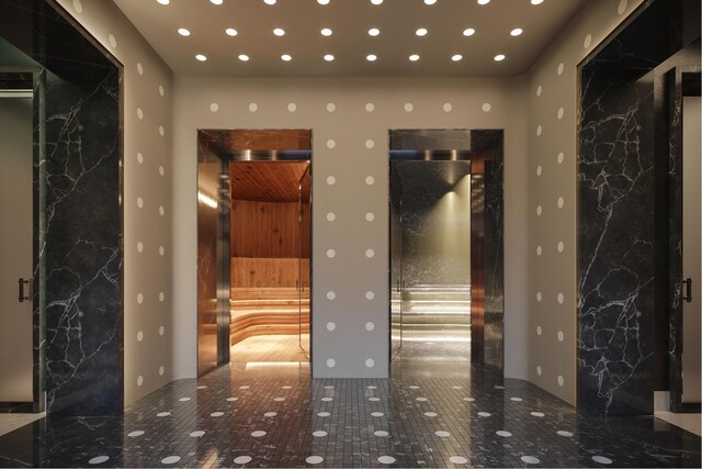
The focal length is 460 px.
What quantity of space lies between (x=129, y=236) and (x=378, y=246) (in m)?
2.77

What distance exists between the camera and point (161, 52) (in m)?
5.08

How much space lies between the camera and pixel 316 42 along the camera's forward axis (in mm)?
4816

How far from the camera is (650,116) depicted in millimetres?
4211

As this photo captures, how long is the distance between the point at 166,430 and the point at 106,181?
227 cm

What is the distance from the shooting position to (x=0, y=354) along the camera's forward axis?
446 cm

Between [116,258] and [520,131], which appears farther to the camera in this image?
[520,131]

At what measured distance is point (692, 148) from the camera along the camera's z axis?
15.1 ft

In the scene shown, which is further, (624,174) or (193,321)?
(193,321)

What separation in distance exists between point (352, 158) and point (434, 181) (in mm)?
2428

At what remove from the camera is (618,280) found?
4176 millimetres

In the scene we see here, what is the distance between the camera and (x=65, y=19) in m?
3.53

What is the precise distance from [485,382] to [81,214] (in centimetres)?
461

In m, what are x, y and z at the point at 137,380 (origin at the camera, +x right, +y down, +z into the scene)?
(-2.14, 1.46, 4.59)

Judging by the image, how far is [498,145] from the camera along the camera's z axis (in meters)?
5.85

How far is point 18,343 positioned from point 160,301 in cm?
135

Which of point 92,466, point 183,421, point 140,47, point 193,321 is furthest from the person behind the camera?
point 193,321

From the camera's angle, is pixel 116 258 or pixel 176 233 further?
pixel 176 233

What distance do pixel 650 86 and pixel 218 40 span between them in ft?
13.9

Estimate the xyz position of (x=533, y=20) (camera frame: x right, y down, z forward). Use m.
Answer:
(1.76, -2.06, 4.41)

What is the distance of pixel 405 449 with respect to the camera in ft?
10.9

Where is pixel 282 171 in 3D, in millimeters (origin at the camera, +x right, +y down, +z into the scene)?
(-1270, -1158, 8492)

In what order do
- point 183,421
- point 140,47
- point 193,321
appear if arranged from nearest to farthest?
1. point 183,421
2. point 140,47
3. point 193,321
